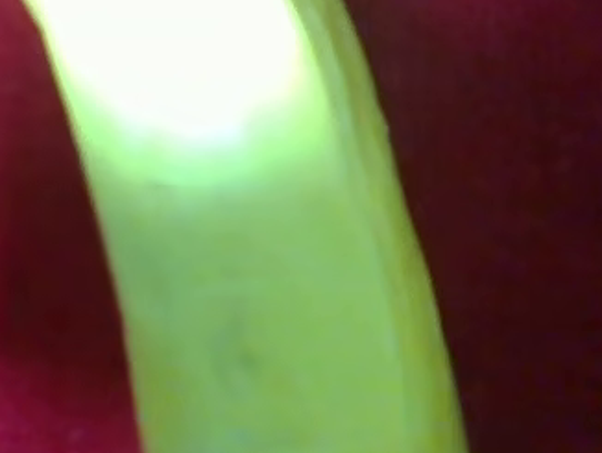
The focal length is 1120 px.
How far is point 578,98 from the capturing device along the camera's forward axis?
0.375 ft

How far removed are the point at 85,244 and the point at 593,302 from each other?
55mm

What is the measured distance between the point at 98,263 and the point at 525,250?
4.6cm

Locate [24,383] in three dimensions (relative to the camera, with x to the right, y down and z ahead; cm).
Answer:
(-3.2, 1.8, 12.8)

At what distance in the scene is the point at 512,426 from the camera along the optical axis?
0.387 feet

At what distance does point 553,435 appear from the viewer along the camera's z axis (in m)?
0.118

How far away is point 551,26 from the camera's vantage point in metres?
0.114

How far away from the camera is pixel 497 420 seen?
11.8cm

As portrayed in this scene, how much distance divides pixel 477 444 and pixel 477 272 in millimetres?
18

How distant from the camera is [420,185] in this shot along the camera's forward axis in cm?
11.7

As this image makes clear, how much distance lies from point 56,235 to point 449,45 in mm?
48

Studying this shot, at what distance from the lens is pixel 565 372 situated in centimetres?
11.7

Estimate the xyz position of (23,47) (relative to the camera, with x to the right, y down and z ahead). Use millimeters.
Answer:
(-32, -20, 125)

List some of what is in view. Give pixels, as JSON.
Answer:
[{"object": "banana", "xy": [252, 269]}]

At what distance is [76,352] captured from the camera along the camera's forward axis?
12.7 cm
